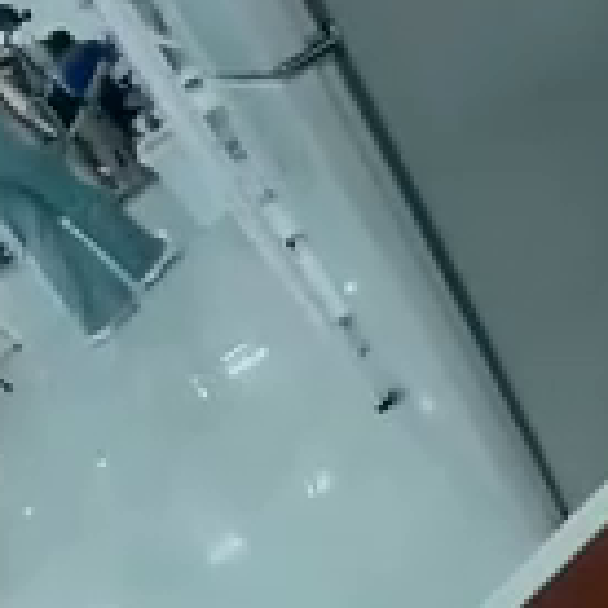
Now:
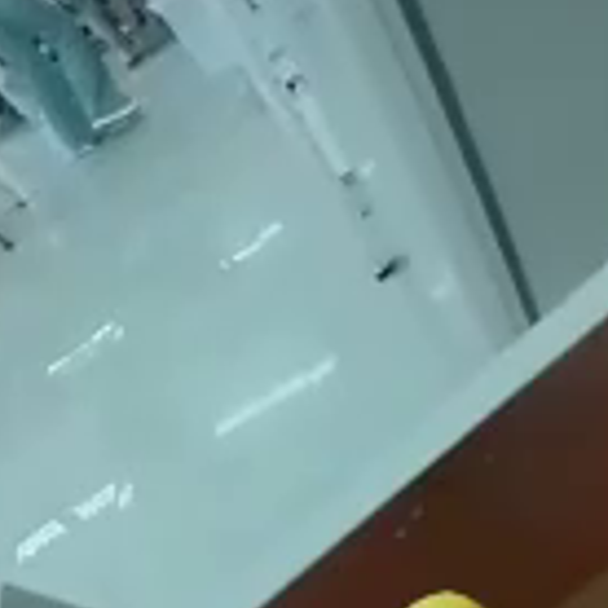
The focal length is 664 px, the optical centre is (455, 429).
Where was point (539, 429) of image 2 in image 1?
[585, 577]
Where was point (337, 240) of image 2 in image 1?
[335, 376]
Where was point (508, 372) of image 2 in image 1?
[551, 554]
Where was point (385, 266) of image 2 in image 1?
[385, 398]
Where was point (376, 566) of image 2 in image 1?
out of view
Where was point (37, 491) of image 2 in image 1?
out of view
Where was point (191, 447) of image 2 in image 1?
[210, 580]
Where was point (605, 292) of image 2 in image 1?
out of view
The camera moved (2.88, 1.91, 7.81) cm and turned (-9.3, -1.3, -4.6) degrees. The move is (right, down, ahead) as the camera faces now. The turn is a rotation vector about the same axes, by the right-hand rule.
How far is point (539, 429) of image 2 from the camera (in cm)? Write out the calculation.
Same point in image 1: (585, 577)
Lens distortion: small
With the camera's turn undone = (585, 577) rotated by (9.3, 1.3, 4.6) degrees = (590, 478)
Shift in x = 590 - 539 = 51 px
Pixels from centre = 590 - 455 = 135 px
Depth = (focal length * move right - pixels from centre * move ahead) / shift = (664 * 2.88 - 135 * 7.81) / 51 = (1912.32 - 1054.35) / 51 = 857.97 / 51 = 16.8 cm
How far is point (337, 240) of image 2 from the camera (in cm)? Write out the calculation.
Same point in image 1: (335, 376)
Lens distortion: small
With the camera's turn undone = (335, 376) rotated by (9.3, 1.3, 4.6) degrees = (357, 256)
Shift in x = 357 - 337 = 20 px
Pixels from centre = 357 - 455 = -98 px
Depth = (focal length * move right - pixels from centre * move ahead) / shift = (664 * 2.88 - (-98) * 7.81) / 20 = (1912.32 - (-765.38)) / 20 = 2677.7 / 20 = 133.9 cm
